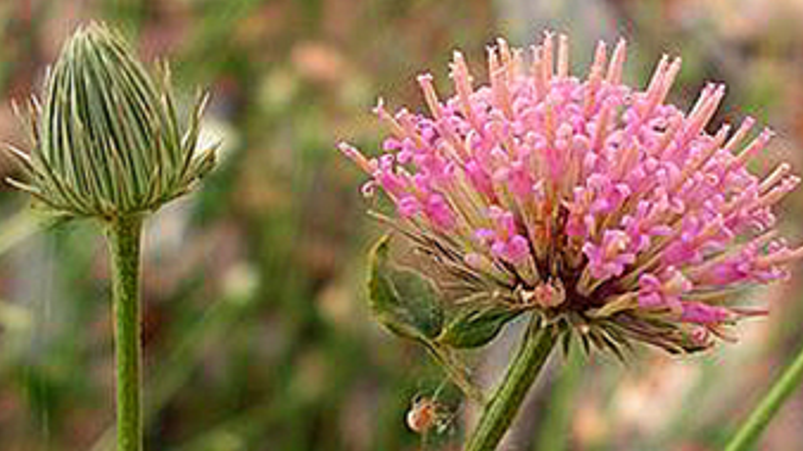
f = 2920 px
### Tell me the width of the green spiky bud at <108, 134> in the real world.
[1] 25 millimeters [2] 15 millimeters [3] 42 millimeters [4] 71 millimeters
2

